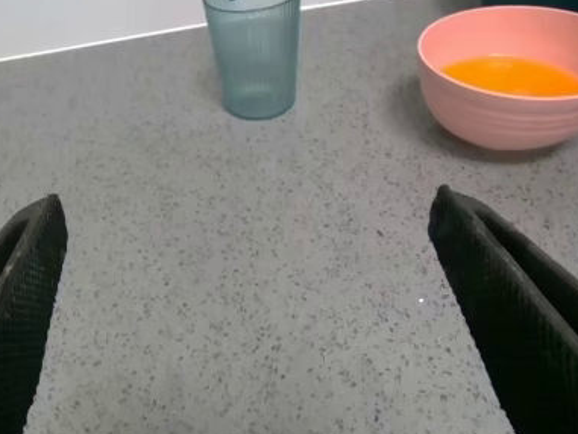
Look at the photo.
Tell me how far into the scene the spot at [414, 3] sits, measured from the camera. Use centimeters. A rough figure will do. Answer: Roughly 64 centimeters
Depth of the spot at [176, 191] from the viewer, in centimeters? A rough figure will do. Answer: Roughly 40 centimeters
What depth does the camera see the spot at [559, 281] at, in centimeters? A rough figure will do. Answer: Roughly 10 centimeters
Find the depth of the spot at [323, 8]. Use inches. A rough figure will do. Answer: Roughly 25 inches
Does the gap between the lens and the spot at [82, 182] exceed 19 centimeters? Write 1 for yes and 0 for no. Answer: 1
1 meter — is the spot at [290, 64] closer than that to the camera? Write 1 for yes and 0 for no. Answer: 1
